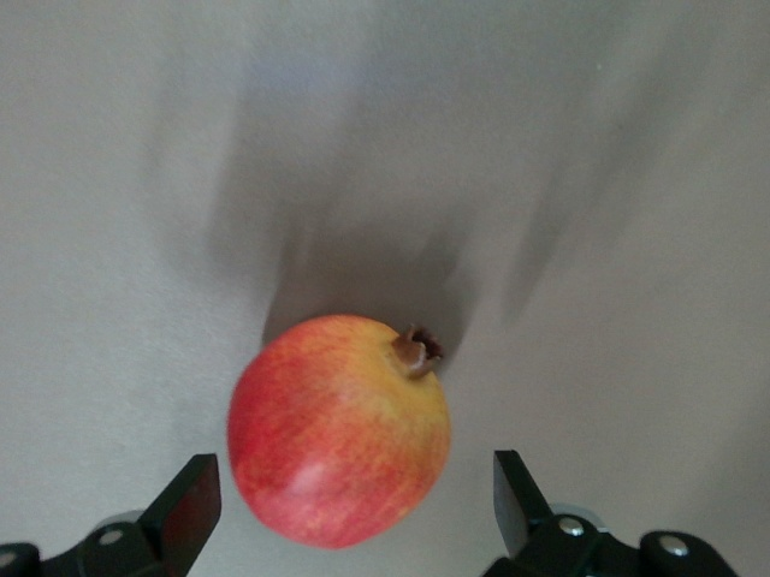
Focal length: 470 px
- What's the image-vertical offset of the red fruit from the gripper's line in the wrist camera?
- Up 22 millimetres.
